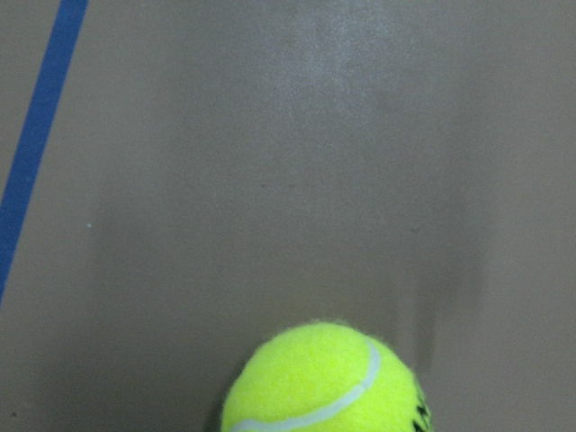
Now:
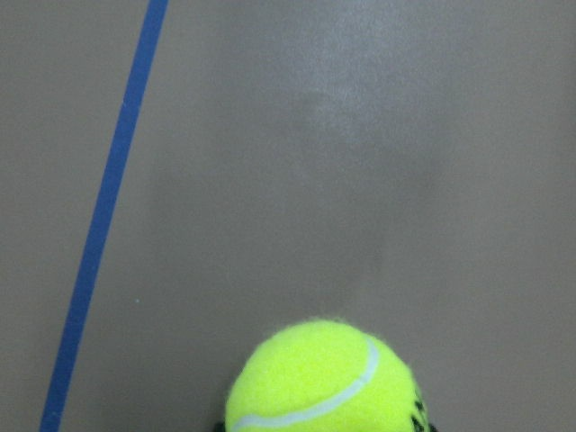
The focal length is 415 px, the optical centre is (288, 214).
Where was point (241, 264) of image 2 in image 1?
[233, 182]
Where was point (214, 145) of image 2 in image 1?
[200, 19]
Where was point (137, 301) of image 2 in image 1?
[90, 226]
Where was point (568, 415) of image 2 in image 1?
out of view
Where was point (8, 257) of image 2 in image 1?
out of view
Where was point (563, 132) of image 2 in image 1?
out of view
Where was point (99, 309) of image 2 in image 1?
[37, 236]
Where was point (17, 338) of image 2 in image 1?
out of view
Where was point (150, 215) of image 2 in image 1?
[110, 111]
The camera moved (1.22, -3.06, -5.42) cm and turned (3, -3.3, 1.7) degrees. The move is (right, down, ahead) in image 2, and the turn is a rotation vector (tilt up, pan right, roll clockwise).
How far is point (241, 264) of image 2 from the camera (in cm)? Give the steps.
In image 1: (233, 182)
Lens distortion: small
Corrected for the turn = (233, 182) rotated by (-3, 3.3, -1.7) degrees = (257, 205)
Parallax in y = 205 - 264 = -59 px
Pixels from centre = 205 - 214 = -9 px
Depth = (focal length * move down - pixels from centre * move ahead) / parallax = (415 * (-3.06) - (-9) * (-5.42)) / (-59) = (-1269.9 - 48.78) / (-59) = -1318.68 / (-59) = 22.4 cm
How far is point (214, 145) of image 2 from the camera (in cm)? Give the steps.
In image 1: (200, 19)
Lens distortion: small
Corrected for the turn = (200, 19) rotated by (-3, 3.3, -1.7) degrees = (221, 49)
Parallax in y = 49 - 145 = -96 px
Pixels from centre = 49 - 214 = -165 px
Depth = (focal length * move down - pixels from centre * move ahead) / parallax = (415 * (-3.06) - (-165) * (-5.42)) / (-96) = (-1269.9 - 894.3) / (-96) = -2164.2 / (-96) = 22.5 cm
